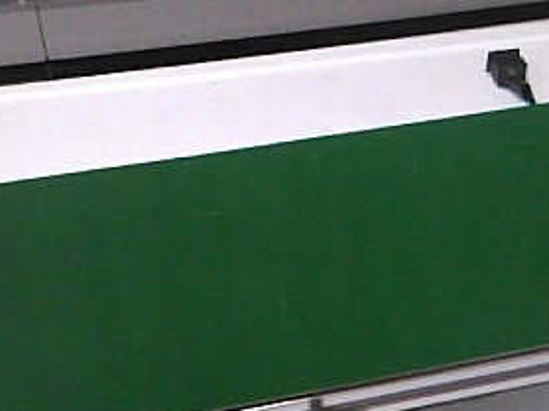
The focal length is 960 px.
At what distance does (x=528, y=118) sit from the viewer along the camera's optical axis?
0.48 metres

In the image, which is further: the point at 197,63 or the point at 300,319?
the point at 197,63

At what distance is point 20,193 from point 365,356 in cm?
17.8

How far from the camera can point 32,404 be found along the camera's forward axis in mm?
358

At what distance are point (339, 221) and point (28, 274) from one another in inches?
5.33

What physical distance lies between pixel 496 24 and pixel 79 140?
0.992 ft

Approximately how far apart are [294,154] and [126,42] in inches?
8.44

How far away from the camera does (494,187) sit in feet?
1.46

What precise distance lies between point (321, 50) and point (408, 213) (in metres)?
0.25

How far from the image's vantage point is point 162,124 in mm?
595

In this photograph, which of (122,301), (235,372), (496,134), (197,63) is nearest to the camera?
(235,372)

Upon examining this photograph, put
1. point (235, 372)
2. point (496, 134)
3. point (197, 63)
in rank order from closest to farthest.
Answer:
point (235, 372)
point (496, 134)
point (197, 63)

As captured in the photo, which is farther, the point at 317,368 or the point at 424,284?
the point at 424,284

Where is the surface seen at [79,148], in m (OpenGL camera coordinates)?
(-0.115, 0.034, -0.578)

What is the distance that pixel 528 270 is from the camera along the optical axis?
40.5 cm

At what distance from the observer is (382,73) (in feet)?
2.08

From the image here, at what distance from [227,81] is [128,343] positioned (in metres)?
0.28

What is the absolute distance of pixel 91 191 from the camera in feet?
1.46

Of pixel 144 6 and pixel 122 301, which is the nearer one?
pixel 122 301

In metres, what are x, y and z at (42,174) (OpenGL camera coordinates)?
(-0.133, 0.018, -0.562)

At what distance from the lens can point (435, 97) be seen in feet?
2.02

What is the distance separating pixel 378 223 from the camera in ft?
1.40

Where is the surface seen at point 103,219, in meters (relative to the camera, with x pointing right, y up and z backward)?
(-0.076, -0.006, -0.431)
